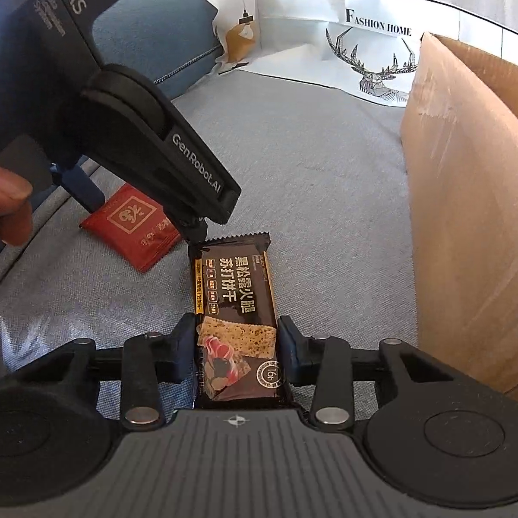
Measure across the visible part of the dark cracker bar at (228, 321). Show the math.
Actual span ≈ 3.2 cm
Edge pixels: (197, 324), (275, 317)
Apparent span = √((275 − 197)² + (324 − 317)²) = 78 px
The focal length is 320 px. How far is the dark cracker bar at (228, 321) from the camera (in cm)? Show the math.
Distance = focal length × actual span / apparent span = 320 × 3.2 / 78 = 13.1 cm
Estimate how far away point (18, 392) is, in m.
0.06
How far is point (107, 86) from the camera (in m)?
0.10
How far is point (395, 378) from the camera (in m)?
0.07
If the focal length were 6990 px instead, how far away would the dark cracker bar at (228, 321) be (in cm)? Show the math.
Distance = focal length × actual span / apparent span = 6990 × 3.2 / 78 = 286.8 cm
